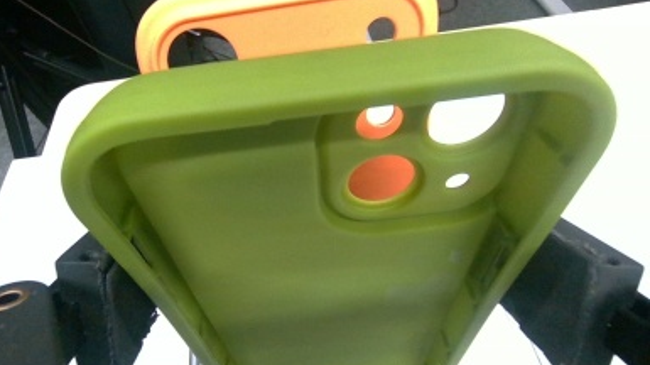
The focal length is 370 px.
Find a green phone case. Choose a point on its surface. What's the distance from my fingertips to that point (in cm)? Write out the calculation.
Where the fingertips would meet: at (323, 206), depth ~ 11.4 cm
Green phone case: at (325, 276), depth ~ 8.0 cm
Forward = object depth - fingertip depth = 8.0 - 11.4 = -3.4 cm
Right of the fingertips ~ -0.2 cm
Down from the fingertips ~ 1.3 cm
Straight-line distance = sqrt(forward**2 + right**2 + down**2) = sqrt((-3.4)**2 + (-0.2)**2 + 1.3**2) = 3.6 cm
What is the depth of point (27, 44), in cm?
98.1
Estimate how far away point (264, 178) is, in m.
0.06
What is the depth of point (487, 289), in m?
0.08
